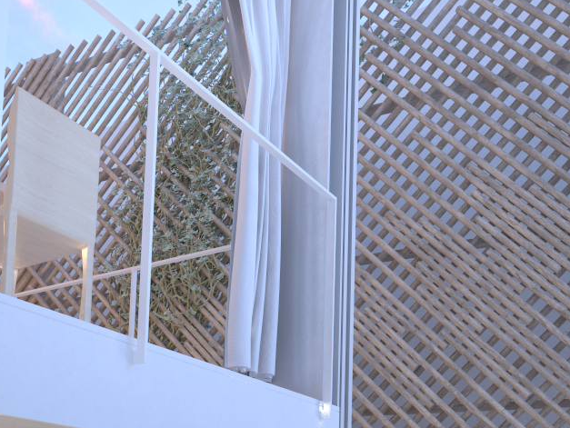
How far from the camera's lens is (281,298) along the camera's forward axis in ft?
6.26

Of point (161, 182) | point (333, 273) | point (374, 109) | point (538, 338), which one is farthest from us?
point (161, 182)

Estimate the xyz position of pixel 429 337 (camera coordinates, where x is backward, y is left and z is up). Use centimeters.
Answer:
(-361, -69, -57)

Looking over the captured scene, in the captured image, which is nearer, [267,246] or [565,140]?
[267,246]

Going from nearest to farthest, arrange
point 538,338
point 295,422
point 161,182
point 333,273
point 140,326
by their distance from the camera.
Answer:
1. point 140,326
2. point 295,422
3. point 333,273
4. point 538,338
5. point 161,182

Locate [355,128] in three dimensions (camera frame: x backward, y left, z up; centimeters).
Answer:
(-216, -18, 20)

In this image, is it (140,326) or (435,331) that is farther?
(435,331)

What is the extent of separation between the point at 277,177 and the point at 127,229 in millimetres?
2742

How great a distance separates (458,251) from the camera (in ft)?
12.0

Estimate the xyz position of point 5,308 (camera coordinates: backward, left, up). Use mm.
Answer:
(-1016, 380, -122)

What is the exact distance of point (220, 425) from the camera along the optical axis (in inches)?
54.2

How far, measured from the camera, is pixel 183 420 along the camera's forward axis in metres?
1.29

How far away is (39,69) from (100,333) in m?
4.64

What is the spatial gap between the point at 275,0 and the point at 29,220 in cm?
109

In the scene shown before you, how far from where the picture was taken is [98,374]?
1135mm

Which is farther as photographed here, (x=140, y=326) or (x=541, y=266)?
(x=541, y=266)

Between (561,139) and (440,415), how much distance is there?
1310mm

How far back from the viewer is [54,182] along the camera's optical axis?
1362 mm

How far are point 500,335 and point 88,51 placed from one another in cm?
327

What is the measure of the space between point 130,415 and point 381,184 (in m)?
4.43

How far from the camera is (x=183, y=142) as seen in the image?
4.58m

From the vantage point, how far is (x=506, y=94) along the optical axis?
3928 mm

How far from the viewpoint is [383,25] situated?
429 centimetres
